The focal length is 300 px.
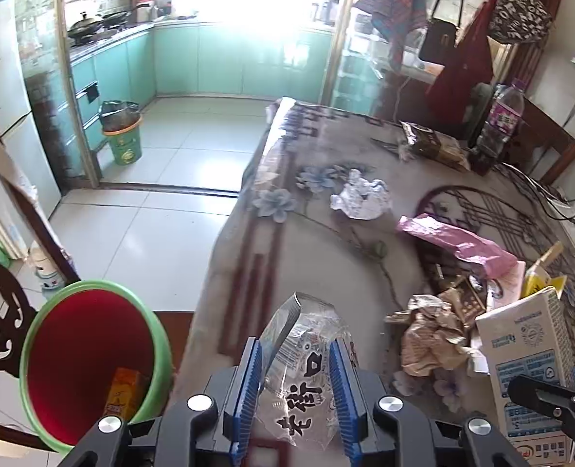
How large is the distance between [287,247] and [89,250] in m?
1.293

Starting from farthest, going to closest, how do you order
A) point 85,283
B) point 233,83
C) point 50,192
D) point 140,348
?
1. point 233,83
2. point 50,192
3. point 140,348
4. point 85,283

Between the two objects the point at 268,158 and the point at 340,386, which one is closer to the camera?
the point at 340,386

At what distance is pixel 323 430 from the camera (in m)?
0.113

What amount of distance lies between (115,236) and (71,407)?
1100mm

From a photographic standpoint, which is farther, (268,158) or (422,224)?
(268,158)

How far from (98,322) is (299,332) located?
42.4 centimetres

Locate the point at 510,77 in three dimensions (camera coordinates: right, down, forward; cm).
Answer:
(89.1, -68.4, 84.7)

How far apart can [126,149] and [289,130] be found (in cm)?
151.0

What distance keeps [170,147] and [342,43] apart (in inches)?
52.39

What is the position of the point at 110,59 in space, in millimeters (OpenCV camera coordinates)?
(-1247, -1289, 1586)

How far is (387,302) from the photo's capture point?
0.313 m

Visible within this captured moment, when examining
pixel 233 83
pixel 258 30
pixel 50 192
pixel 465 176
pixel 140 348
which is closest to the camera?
pixel 140 348

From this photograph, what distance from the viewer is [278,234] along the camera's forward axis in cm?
36.4

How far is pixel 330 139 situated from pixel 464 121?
921 millimetres

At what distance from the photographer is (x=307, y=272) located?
329 millimetres

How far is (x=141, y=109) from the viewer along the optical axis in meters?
2.280

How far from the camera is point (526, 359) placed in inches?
4.59

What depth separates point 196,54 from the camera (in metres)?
2.196

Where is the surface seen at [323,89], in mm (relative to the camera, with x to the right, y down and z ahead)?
(138, -585, 1103)

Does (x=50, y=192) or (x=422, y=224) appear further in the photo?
(x=50, y=192)

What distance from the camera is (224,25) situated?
200.4cm

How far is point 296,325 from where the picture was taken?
131mm
